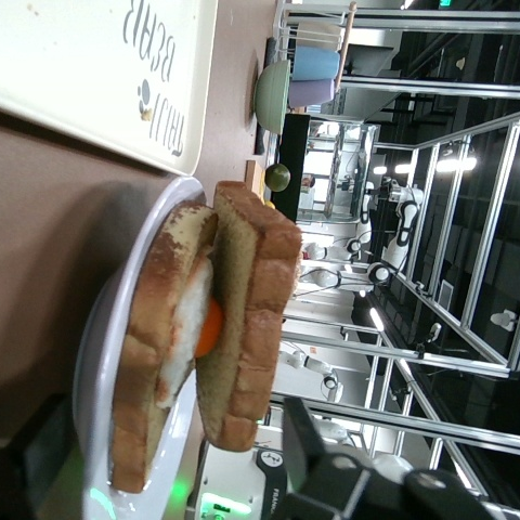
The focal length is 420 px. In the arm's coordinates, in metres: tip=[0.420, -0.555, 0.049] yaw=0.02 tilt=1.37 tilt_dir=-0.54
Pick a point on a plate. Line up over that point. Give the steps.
Plate: pixel (105, 503)
Going straight down, the gripper lands at: (88, 405)
Gap right in the picture ≈ -0.024 m (as if seen from straight overhead; perspective puts the point's pixel right of the landing spot)
Gap up in the picture ≈ -0.030 m
Picture right, in the arm's axes = (cos(yaw), sin(yaw)) = (cos(0.02), sin(0.02)) = (1.000, 0.020)
Picture up, in the arm's axes = (-sin(yaw), cos(yaw)) = (-0.020, 1.000)
Move = gap right * picture right + gap up * picture up = -0.024 * (1.000, 0.020) + (-0.030) * (-0.020, 1.000) = (-0.023, -0.030) m
New position = tip + move = (0.420, -0.555) + (-0.023, -0.030) = (0.397, -0.585) m
Distance to move = sqrt((-0.023)^2 + (-0.030)^2) = 0.038 m
Already lined up (within 0.02 m)? 0.038 >= 0.02, so no
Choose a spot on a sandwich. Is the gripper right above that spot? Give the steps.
Sandwich: pixel (213, 289)
Going straight down, the gripper lands at: (88, 405)
Gap right in the picture ≈ 0.087 m
Gap up in the picture ≈ -0.004 m
Picture right, in the arm's axes = (cos(yaw), sin(yaw)) = (cos(0.02), sin(0.02)) = (1.000, 0.020)
Picture up, in the arm's axes = (-sin(yaw), cos(yaw)) = (-0.020, 1.000)
Move = gap right * picture right + gap up * picture up = 0.087 * (1.000, 0.020) + (-0.004) * (-0.020, 1.000) = (0.087, -0.002) m
New position = tip + move = (0.420, -0.555) + (0.087, -0.002) = (0.507, -0.557) m
Distance to move = sqrt(0.087^2 + (-0.002)^2) = 0.087 m
Lined up (within 0.02 m)? 0.087 >= 0.02, so no
